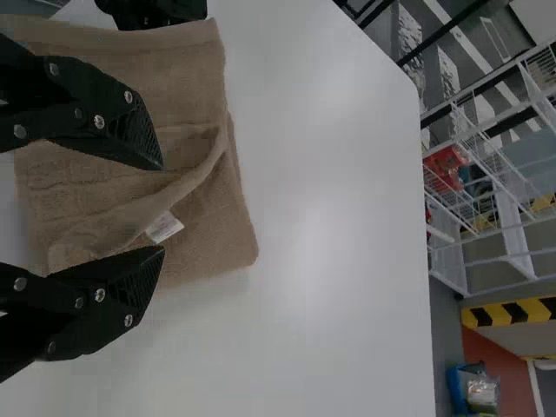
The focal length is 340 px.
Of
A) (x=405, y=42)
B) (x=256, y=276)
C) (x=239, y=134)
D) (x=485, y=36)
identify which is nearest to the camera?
(x=256, y=276)

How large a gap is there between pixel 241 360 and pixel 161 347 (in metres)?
0.077

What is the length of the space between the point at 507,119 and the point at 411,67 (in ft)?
5.129

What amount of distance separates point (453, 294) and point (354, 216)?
6.564 ft

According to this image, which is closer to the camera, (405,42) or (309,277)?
(309,277)

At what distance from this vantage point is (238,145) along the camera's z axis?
41.3 centimetres

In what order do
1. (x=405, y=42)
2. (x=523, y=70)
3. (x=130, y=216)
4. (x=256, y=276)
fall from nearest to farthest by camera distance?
(x=130, y=216) → (x=256, y=276) → (x=523, y=70) → (x=405, y=42)

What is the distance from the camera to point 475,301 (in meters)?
2.071

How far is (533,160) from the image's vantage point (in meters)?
2.160

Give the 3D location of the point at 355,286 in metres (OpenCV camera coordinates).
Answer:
(0.096, 0.104, 0.445)

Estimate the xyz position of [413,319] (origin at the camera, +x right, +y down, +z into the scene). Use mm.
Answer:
(188, 162, 489)

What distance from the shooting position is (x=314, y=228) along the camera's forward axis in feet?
1.442

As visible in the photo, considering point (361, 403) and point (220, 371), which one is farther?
point (361, 403)

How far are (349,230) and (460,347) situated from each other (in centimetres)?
195.5

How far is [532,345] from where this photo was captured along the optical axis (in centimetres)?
215.8

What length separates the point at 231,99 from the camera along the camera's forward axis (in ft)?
1.431

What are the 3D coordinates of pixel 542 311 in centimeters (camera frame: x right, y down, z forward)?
(137.9, 55.7, 179.4)

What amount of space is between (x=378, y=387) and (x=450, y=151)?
1304 mm

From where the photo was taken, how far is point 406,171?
64.3cm

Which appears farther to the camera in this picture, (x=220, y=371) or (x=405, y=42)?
(x=405, y=42)

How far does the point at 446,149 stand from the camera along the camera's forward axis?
145.8 centimetres

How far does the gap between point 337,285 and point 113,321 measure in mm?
323

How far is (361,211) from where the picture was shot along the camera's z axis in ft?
1.688
